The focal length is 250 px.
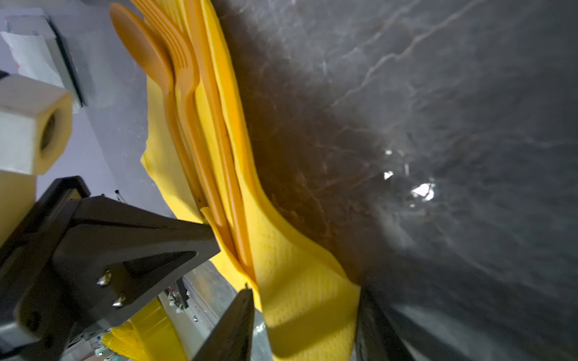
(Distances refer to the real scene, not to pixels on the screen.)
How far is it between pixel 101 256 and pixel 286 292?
0.11 meters

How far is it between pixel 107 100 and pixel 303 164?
346 millimetres

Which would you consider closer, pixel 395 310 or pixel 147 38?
pixel 395 310

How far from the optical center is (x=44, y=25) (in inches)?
17.74

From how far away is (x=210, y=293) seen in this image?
0.30 meters

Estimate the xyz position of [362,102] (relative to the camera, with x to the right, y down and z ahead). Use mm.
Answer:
(20, -20, 67)

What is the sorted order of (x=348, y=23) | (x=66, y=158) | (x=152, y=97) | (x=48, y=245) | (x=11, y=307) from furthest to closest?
(x=66, y=158), (x=152, y=97), (x=48, y=245), (x=11, y=307), (x=348, y=23)

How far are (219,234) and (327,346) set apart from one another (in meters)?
0.09

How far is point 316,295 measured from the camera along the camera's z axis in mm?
95

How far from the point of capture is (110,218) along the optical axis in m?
0.15

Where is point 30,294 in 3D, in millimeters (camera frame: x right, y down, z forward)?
(-113, 46, 121)

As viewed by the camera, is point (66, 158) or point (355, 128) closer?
point (355, 128)

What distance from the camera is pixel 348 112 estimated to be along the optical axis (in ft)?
0.23

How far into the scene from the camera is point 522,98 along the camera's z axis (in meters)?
0.04

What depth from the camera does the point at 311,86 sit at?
77mm

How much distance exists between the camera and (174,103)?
0.504 ft

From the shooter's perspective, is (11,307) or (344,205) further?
(11,307)

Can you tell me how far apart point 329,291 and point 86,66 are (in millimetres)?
437

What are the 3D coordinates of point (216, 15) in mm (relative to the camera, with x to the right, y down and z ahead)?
(-28, -62, 96)

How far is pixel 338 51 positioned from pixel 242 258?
123 millimetres

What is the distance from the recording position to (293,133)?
0.301ft

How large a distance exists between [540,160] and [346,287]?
0.07m

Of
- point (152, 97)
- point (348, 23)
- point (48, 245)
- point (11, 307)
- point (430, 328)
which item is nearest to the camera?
point (348, 23)
